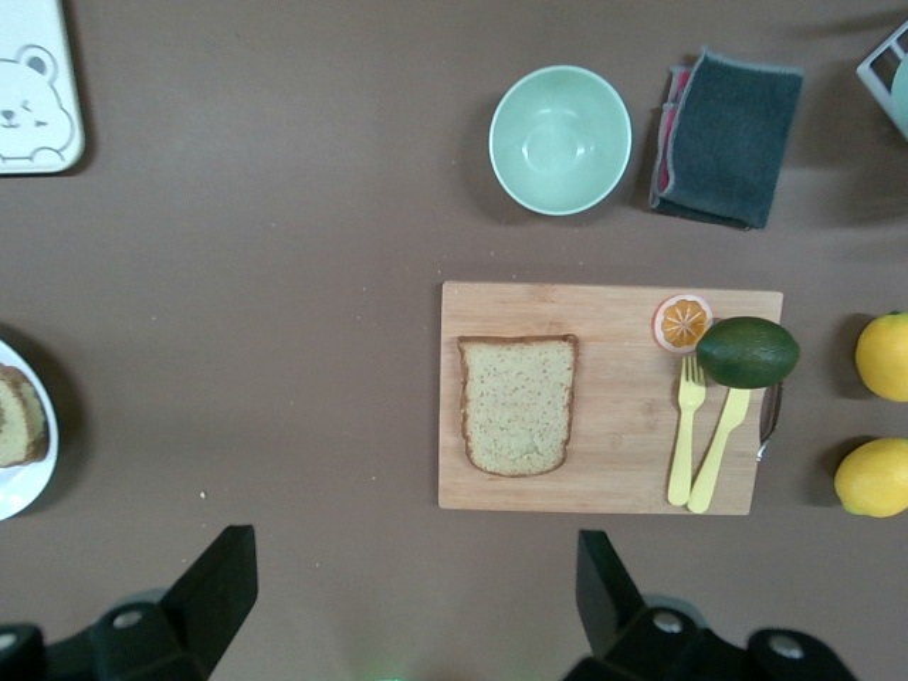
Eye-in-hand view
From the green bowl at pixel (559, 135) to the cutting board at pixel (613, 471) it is 33.6 cm.
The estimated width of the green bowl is 11.9 cm.
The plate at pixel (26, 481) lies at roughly 55.6 cm from the camera.
